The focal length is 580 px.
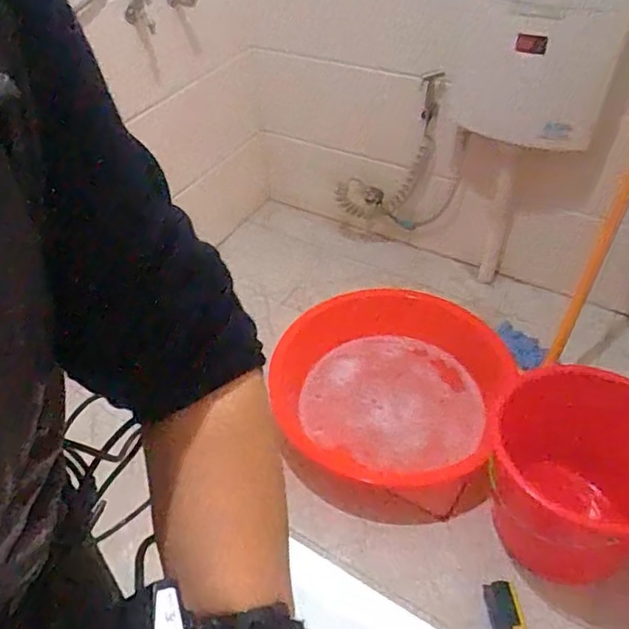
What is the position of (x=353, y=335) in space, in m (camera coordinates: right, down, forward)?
(0.110, 0.059, 1.646)

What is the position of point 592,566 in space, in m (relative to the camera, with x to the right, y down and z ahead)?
(0.528, 0.478, 1.145)

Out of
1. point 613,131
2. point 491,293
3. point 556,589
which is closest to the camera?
point 556,589

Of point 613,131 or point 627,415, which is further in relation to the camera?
point 613,131

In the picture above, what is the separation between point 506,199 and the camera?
1639 millimetres

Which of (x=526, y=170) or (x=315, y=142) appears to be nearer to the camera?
(x=526, y=170)

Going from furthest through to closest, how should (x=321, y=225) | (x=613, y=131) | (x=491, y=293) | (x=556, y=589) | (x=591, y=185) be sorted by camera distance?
(x=321, y=225) > (x=491, y=293) > (x=591, y=185) > (x=613, y=131) > (x=556, y=589)

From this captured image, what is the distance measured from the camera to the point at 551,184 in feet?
4.96

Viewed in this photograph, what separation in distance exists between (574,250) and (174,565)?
1565mm

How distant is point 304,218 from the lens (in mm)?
2113

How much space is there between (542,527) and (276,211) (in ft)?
4.50

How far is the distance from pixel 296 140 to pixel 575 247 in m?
0.94

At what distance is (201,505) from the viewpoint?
0.33 meters

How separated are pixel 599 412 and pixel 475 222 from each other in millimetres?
728

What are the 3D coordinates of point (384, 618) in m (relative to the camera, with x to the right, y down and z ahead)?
(0.054, 0.233, 0.459)

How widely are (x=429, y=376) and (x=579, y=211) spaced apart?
0.59m

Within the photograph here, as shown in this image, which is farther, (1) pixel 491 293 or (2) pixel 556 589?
(1) pixel 491 293

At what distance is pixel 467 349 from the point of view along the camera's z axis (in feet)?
5.07

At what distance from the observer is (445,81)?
4.766 feet

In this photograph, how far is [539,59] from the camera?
128.7cm

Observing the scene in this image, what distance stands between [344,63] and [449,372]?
937mm

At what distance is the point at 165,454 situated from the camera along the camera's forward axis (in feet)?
1.09

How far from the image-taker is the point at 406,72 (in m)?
1.60
